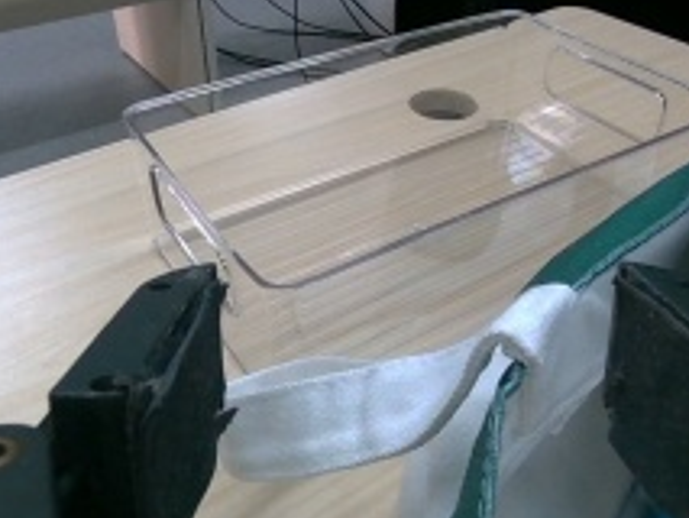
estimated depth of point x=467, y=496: 110 mm
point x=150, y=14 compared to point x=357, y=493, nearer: point x=357, y=493
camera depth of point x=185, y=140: 460 mm
